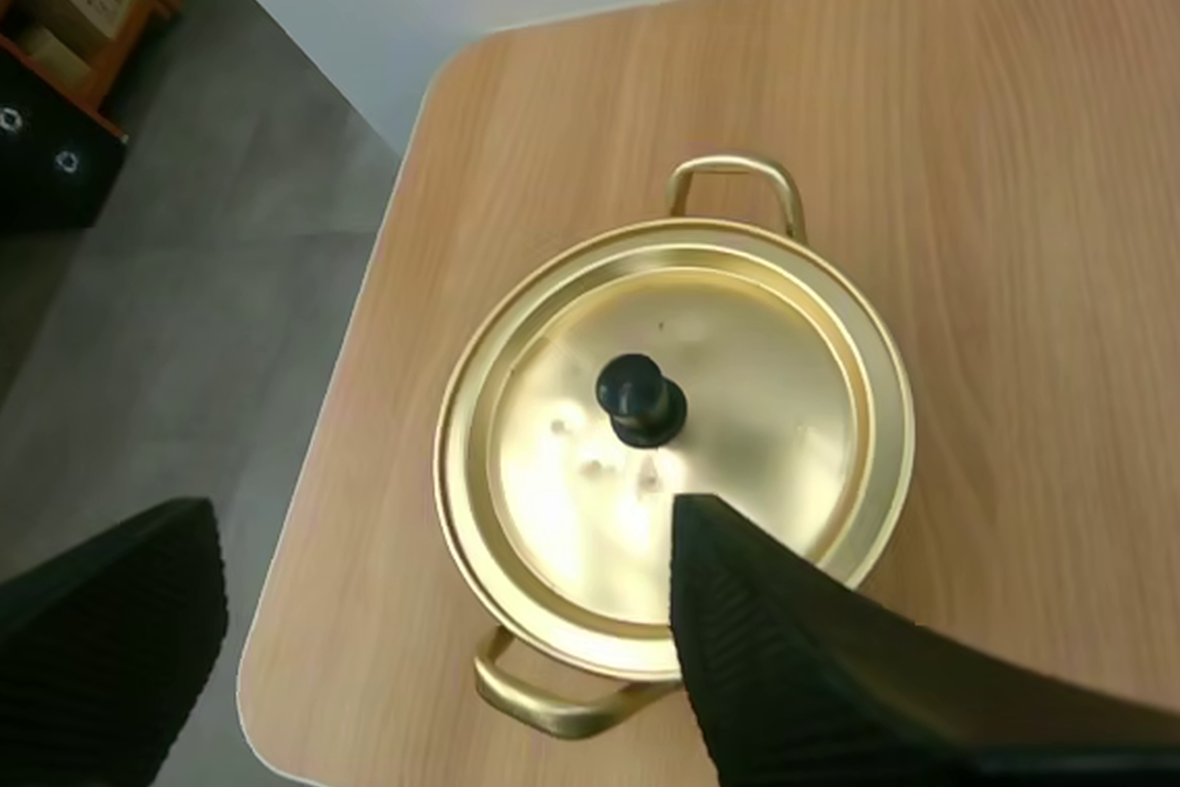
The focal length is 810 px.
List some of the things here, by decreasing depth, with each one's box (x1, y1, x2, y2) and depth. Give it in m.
cardboard box: [19, 25, 91, 91]; 1.934 m
gold metal pot: [435, 155, 913, 739]; 0.256 m

